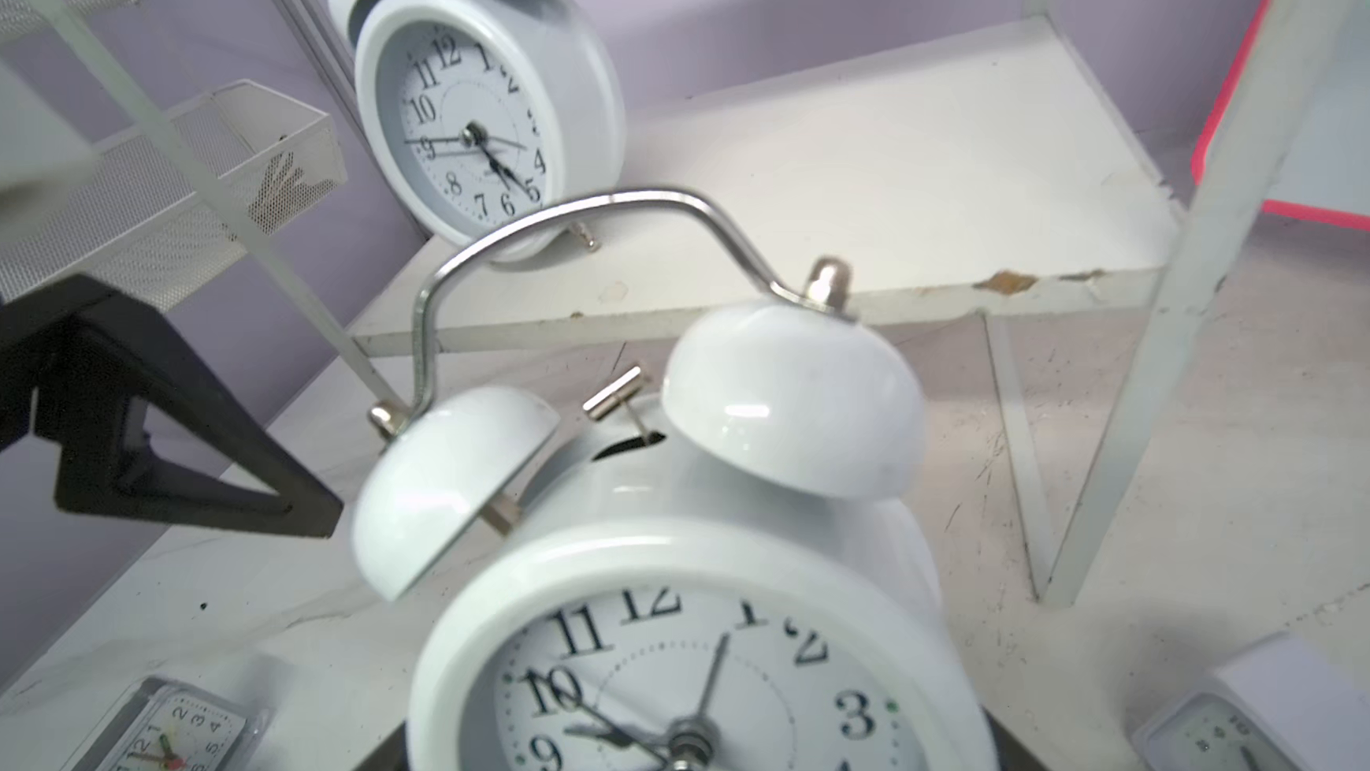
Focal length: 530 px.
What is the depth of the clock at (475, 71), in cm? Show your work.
Actual size: about 8.6 cm
Opposite edges: (361, 117), (591, 26)
Size in the image = sqrt((591 - 361)^2 + (117 - 26)^2) = 247 px
Depth = focal length * actual size / size in the image = 530 * 8.6 / 247 = 18.5 cm
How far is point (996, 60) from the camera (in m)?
0.232
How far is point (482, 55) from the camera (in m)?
0.172
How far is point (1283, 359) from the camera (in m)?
0.282
